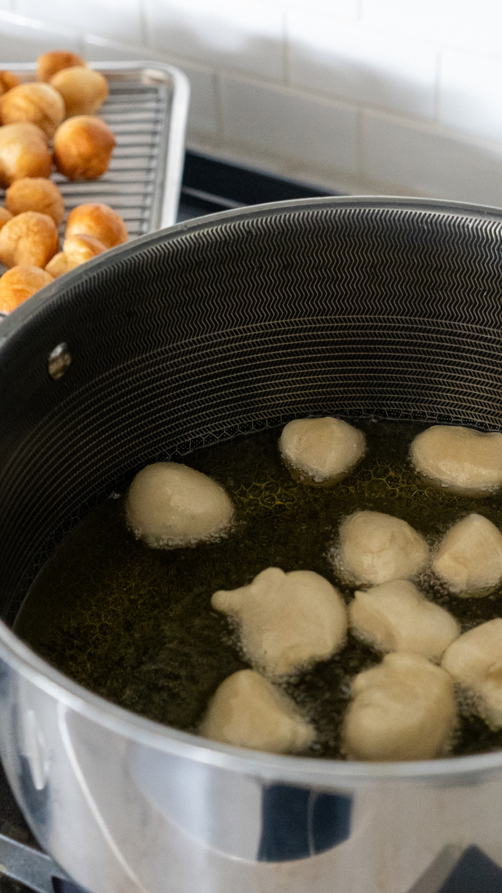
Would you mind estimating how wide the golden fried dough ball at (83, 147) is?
About 5.0 cm
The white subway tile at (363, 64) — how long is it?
About 12.8 cm
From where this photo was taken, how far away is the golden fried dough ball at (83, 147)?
About 111.3 cm
